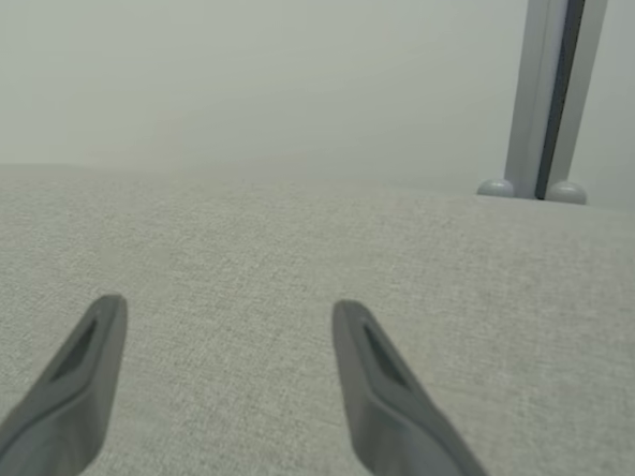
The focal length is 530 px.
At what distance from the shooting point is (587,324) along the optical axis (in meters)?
0.236

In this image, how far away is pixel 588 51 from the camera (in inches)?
22.08

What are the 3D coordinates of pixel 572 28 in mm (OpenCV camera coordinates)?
(242, -201, 563)

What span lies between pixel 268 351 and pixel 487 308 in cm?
10.0

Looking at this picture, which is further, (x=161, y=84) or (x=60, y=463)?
(x=161, y=84)

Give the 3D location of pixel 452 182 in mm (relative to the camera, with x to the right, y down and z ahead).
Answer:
(157, -65, 667)

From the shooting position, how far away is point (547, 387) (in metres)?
0.205

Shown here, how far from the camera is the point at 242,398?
0.204 meters

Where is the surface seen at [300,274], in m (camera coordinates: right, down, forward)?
(-0.009, 0.019, 0.280)

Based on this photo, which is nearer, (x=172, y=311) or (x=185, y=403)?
(x=185, y=403)

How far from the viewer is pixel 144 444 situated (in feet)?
0.612

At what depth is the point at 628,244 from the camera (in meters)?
0.298

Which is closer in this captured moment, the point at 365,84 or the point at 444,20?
the point at 444,20

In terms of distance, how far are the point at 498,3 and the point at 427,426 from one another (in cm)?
56.8

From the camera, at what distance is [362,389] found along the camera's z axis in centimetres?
8.6

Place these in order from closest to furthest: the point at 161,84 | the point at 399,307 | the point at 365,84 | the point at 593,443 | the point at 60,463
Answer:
1. the point at 60,463
2. the point at 593,443
3. the point at 399,307
4. the point at 365,84
5. the point at 161,84

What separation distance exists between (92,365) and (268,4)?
2.074ft

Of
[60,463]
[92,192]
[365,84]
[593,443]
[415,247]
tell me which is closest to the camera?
[60,463]

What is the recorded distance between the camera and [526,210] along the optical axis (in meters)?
0.342

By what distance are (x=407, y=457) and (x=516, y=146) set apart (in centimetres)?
60.0

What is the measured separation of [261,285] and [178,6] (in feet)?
1.775

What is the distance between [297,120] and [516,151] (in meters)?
0.261

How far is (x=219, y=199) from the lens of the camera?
387mm
